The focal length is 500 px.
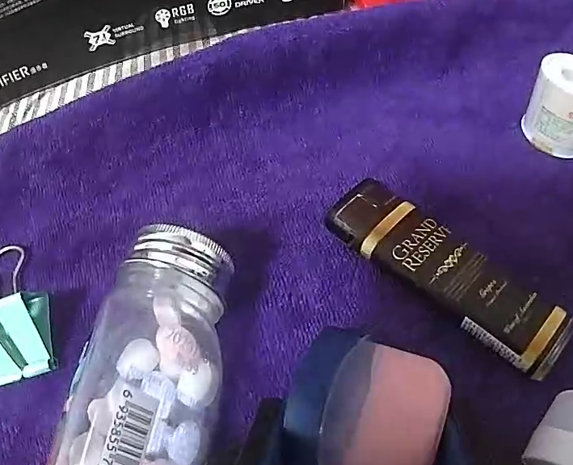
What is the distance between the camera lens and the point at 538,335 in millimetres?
118

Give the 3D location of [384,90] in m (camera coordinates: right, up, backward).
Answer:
(0.037, 0.057, -0.189)

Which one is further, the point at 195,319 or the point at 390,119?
the point at 390,119

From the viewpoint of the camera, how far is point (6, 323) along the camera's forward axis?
5.25 inches

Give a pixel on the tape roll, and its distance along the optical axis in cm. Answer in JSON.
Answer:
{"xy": [566, 106], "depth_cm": 15.1}

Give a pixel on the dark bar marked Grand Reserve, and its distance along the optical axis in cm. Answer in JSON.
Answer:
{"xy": [452, 291], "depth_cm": 12.9}

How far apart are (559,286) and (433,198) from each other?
5.1 cm

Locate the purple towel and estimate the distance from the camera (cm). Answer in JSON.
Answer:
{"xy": [226, 146], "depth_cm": 18.2}

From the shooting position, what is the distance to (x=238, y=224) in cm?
16.4

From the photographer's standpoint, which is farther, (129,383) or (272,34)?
(272,34)

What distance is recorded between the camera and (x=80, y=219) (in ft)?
0.566

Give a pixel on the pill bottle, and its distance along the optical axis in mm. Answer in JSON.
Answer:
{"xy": [145, 380], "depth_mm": 104}

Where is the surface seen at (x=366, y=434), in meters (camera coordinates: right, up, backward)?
(0.017, -0.045, -0.103)

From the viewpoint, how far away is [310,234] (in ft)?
0.520

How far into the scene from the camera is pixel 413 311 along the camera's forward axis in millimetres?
138

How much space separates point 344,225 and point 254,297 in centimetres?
3.4

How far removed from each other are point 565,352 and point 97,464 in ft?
0.413

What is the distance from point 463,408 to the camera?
0.106 meters

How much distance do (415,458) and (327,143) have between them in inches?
4.61

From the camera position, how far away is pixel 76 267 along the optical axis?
0.162m

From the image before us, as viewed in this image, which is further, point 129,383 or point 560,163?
point 560,163

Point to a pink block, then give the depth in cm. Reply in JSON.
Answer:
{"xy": [384, 425], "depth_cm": 10.3}
